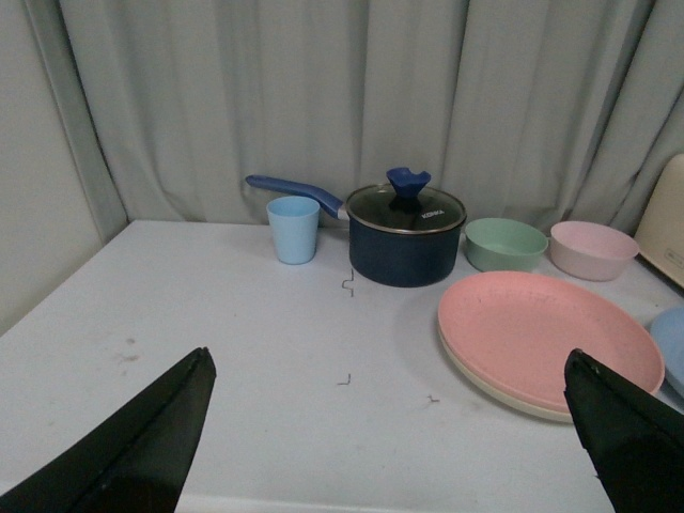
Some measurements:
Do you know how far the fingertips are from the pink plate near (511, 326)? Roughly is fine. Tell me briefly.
It measures 45 cm.
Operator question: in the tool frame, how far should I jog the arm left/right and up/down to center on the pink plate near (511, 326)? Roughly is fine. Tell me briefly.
Go 19 cm right and 25 cm down.
